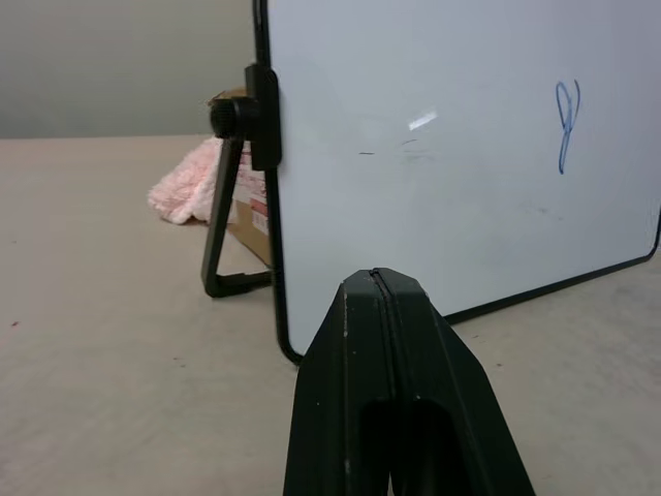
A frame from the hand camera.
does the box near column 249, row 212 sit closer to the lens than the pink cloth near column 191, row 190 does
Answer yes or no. Yes.
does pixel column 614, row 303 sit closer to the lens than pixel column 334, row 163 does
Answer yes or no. No.
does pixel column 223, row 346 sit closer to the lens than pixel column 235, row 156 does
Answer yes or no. No.
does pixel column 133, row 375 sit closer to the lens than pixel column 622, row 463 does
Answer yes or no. No.
